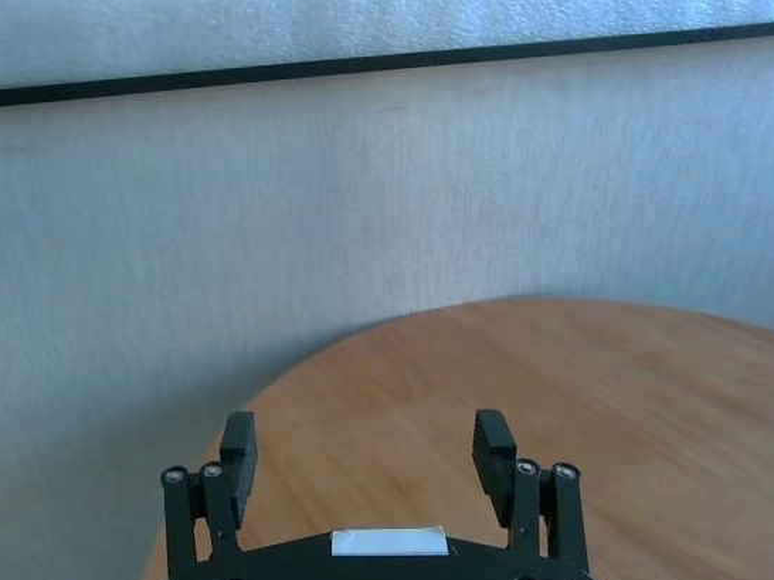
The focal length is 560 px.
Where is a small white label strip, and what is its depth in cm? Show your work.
Pixel: (420, 541)
Endpoints: (332, 541), (445, 541)
Apparent size = 445 − 332 = 113 px
True size ≈ 2.2 cm
Depth = focal length × true size ÷ apparent size = 560 × 2.2 ÷ 113 = 10.9 cm
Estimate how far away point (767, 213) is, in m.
0.624
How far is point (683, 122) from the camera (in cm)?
54.6
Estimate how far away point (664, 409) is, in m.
0.413
